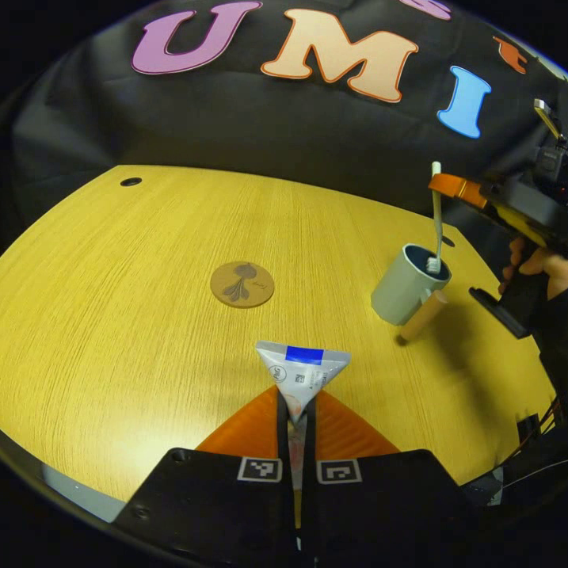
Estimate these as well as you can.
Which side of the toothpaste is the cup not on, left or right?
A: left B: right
A

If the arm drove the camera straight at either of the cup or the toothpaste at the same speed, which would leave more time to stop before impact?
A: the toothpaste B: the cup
B

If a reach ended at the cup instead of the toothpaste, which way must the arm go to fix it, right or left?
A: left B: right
A

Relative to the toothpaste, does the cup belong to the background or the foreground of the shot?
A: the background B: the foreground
A

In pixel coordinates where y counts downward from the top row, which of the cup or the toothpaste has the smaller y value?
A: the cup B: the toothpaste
A

